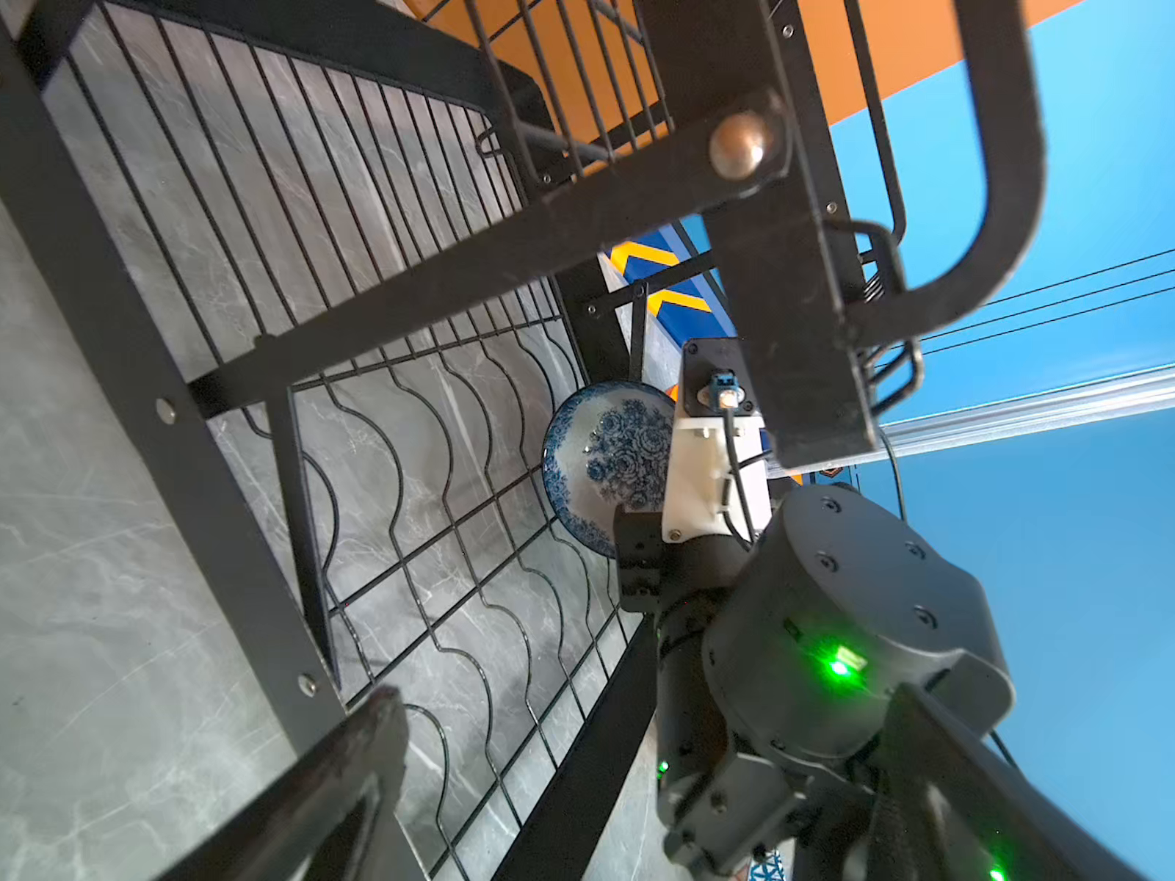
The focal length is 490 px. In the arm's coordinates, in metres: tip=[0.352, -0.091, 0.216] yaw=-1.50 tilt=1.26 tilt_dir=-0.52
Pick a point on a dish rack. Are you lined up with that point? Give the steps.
Dish rack: at (317, 197)
Going straight down, the gripper lands at: (175, 708)
Offset right in the picture ~ -0.018 m, after correcting for the viewing angle (in raw pixels, the point is right of the landing spot)
Offset up in the picture ~ 0.226 m
Picture right, in the arm's axes = (cos(yaw), sin(yaw)) = (cos(-1.50), sin(-1.50)) = (0.071, -0.997)
Picture up, in the arm's axes = (-sin(yaw), cos(yaw)) = (0.997, 0.071)
Move = offset right * picture right + offset up * picture up = -0.018 * (0.071, -0.997) + 0.226 * (0.997, 0.071) = (0.224, 0.034) m
Target = tip + move = (0.352, -0.091) + (0.224, 0.034) = (0.576, -0.057) m
Length of the move = sqrt(0.224**2 + 0.034**2) = 0.227 m
Lined up (within 0.02 m)? 0.227 >= 0.02, so no
